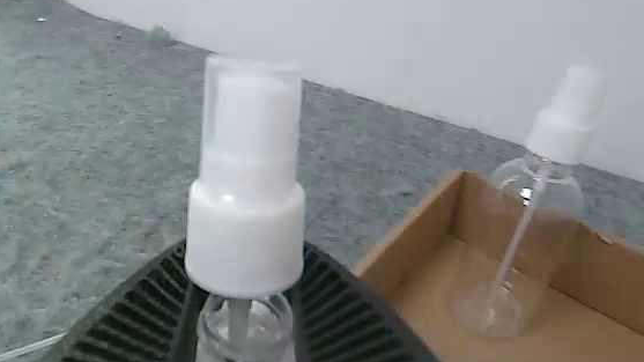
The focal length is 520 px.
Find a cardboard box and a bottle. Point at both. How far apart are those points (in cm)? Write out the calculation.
Cardboard box: at (599, 311), depth ≈ 29.2 cm
Bottle: at (246, 196), depth ≈ 10.2 cm
Offset in the image plane ≈ 20.3 cm
Depth offset = 29.2 - 10.2 = 19.0 cm
Straight-line distance = √(offset in the image plane² + depth offset²) = √(20.3² + 19.0²) = 27.8 cm
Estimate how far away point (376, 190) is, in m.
0.355
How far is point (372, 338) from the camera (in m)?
0.092
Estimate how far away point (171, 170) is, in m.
0.362
